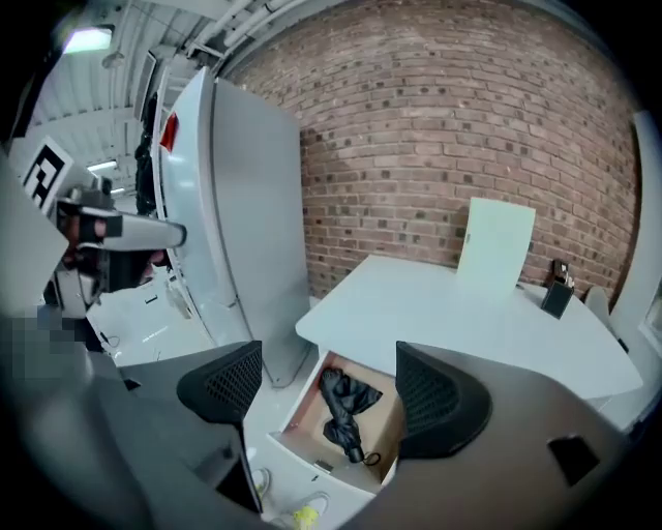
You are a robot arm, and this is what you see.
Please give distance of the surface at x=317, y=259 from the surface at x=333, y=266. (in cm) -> 12.0 centimetres
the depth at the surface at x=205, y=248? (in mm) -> 432 millimetres
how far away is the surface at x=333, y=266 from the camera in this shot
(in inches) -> 37.2 inches
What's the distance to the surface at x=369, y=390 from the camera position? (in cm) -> 34.0 centimetres
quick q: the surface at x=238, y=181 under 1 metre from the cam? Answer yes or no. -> yes
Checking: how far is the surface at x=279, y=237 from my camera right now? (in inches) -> 27.9 inches
